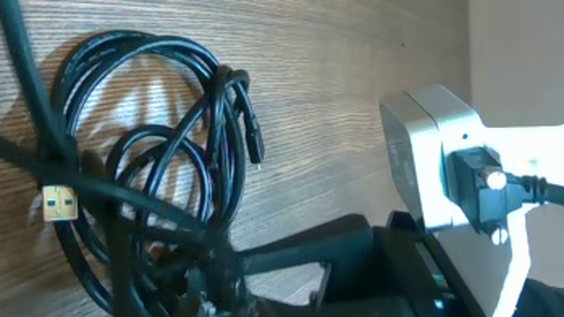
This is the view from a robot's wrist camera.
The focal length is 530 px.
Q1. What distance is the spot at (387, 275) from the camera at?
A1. About 196 millimeters from the camera.

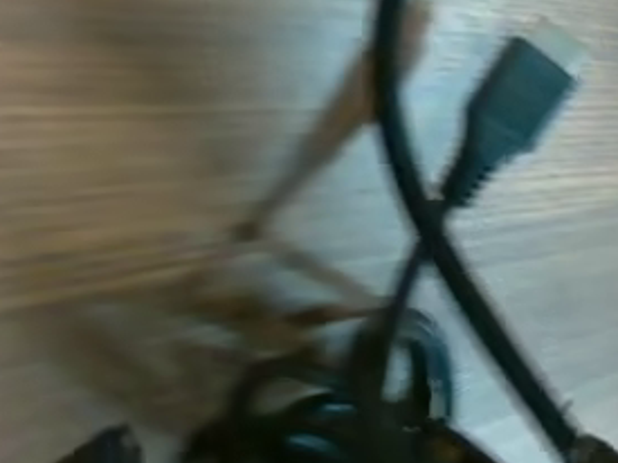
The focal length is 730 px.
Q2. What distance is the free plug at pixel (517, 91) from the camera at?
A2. About 172 millimeters from the camera.

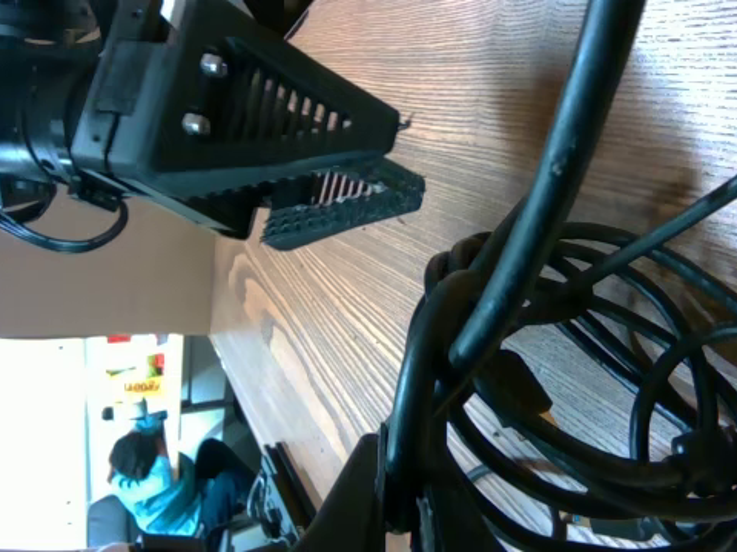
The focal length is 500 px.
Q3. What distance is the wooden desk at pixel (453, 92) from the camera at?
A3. About 281 millimeters from the camera.

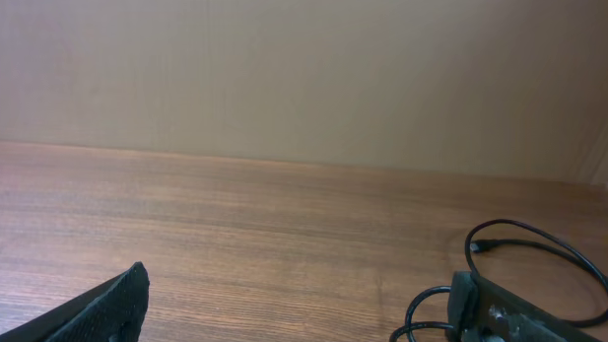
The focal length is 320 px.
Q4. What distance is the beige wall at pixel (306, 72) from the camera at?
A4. About 565 millimeters from the camera.

